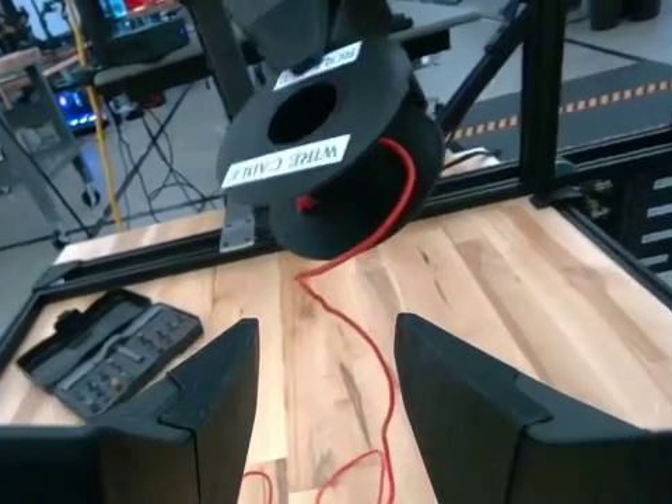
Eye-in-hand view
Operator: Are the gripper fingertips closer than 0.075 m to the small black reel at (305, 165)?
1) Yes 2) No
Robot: 1) Yes
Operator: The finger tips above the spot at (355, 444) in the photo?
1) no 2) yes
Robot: 2) yes
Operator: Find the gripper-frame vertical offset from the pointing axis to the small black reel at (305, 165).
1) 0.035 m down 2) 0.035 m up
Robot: 2) 0.035 m up
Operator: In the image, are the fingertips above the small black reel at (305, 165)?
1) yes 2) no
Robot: 2) no
